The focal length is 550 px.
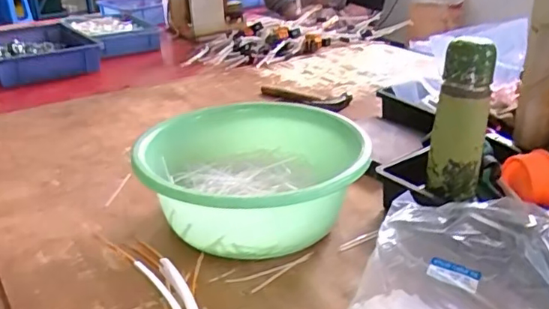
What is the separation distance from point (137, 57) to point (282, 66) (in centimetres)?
49.3

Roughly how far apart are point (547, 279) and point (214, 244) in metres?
0.373

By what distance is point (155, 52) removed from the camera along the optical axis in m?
1.713

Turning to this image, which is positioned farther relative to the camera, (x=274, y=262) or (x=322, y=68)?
(x=322, y=68)

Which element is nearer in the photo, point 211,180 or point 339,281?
point 339,281

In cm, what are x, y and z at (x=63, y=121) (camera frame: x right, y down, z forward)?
(-44.1, -7.0, 115.6)

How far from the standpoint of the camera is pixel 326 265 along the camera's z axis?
2.295 ft

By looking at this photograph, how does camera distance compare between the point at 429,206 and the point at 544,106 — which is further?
the point at 544,106

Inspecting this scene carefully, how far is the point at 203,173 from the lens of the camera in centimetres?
81.8

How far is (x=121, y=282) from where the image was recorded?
0.668m

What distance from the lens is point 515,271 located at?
58.3cm

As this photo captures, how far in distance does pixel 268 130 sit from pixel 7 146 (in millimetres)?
545

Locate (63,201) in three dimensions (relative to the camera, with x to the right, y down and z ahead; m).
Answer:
(-0.333, 0.074, 0.872)

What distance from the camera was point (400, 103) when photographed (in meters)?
1.072

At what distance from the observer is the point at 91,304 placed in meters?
0.633

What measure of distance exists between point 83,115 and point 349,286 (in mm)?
757

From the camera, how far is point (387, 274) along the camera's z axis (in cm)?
60.2

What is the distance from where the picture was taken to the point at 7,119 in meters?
1.091

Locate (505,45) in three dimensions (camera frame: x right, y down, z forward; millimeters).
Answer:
(433, -204, 1037)

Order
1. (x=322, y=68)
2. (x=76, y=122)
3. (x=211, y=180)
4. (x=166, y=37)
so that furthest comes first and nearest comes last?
(x=166, y=37)
(x=322, y=68)
(x=76, y=122)
(x=211, y=180)

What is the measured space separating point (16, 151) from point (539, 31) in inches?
37.34

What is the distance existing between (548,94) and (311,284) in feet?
1.776

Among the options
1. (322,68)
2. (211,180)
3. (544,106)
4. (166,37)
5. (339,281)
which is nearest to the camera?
(339,281)
